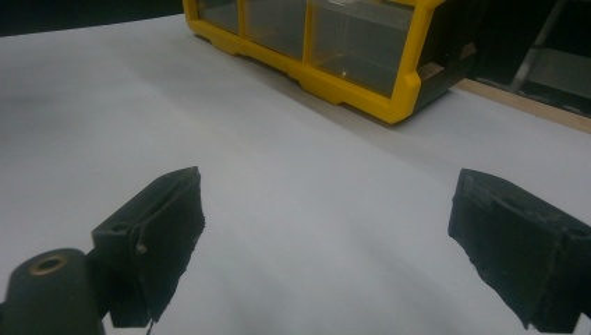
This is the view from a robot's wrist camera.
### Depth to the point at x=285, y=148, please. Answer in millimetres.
The depth is 266 mm.

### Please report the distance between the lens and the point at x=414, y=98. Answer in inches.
I'd estimate 10.6 in.

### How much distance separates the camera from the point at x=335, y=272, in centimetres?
It's about 17.5 cm away.

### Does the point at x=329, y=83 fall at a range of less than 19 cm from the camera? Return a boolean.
false

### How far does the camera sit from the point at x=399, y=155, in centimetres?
26.4 cm or so.

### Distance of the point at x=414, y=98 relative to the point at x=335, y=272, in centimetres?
It comes to 17.7 cm.

